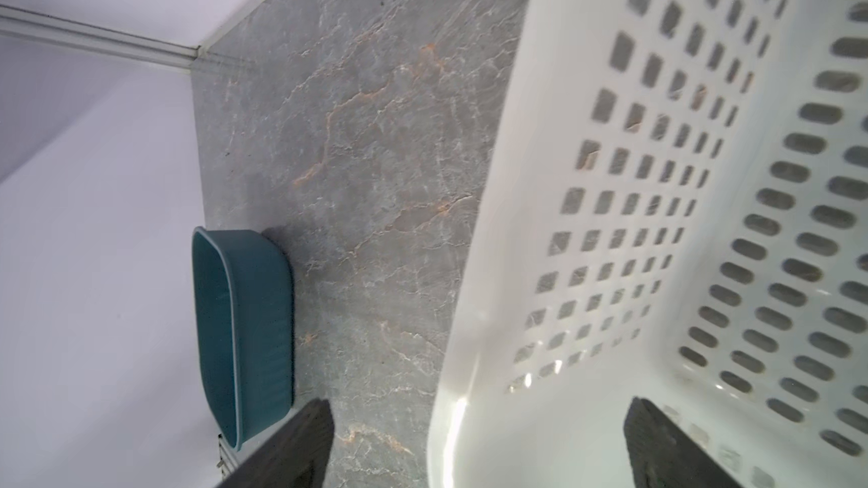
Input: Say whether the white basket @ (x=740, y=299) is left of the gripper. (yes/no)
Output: No.
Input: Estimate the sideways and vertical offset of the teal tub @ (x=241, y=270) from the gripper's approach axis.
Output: 247 mm to the left / 116 mm down.
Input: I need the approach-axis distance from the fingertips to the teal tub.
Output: 243 mm.
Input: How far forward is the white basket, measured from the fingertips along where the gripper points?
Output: 45 mm.
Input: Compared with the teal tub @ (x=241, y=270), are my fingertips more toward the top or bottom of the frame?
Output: Bottom.
